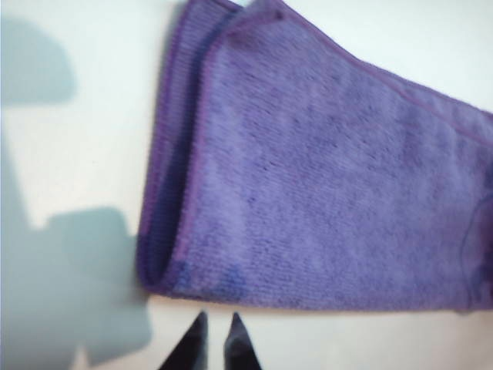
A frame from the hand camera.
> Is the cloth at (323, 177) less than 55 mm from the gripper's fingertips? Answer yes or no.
No.
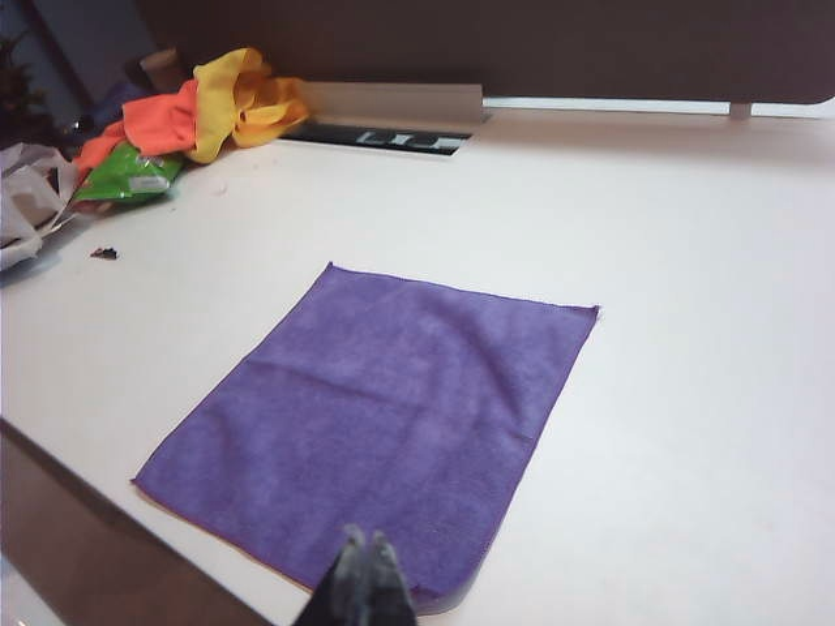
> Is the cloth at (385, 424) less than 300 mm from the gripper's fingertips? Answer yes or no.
No.
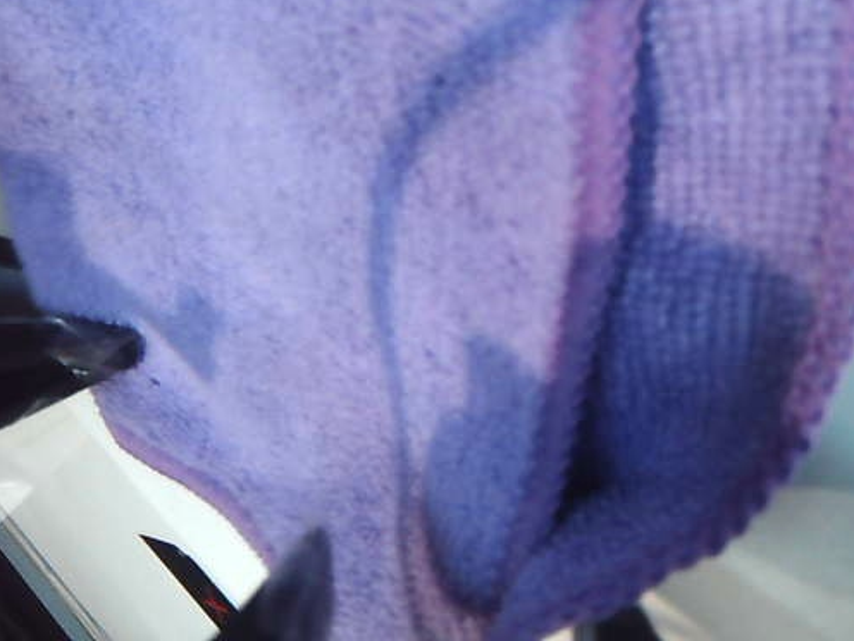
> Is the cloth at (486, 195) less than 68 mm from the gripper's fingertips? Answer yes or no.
Yes.
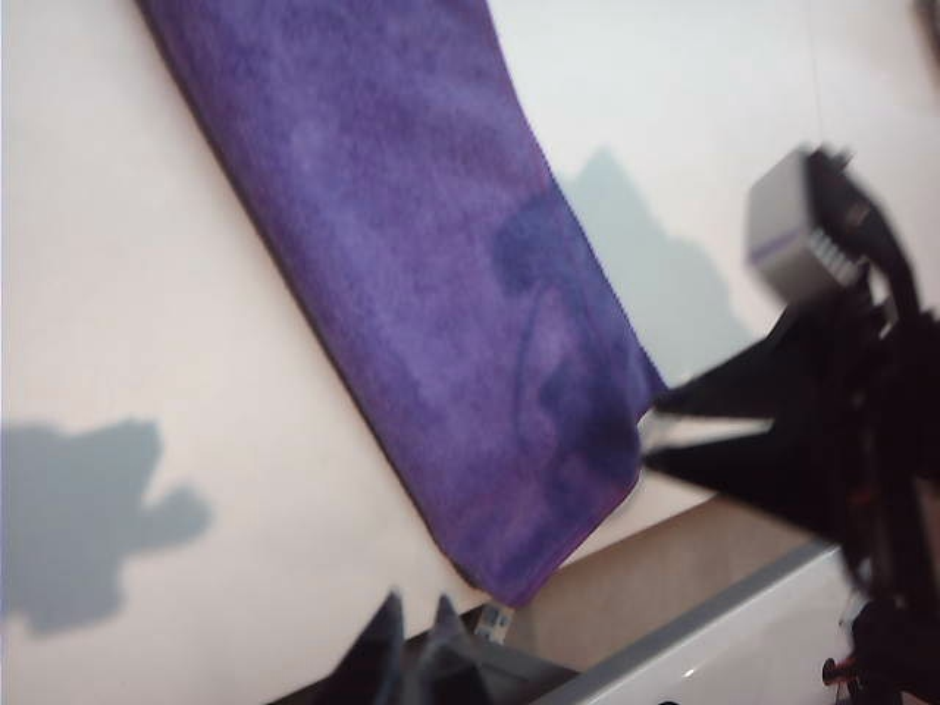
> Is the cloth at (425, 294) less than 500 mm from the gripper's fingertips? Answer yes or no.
Yes.
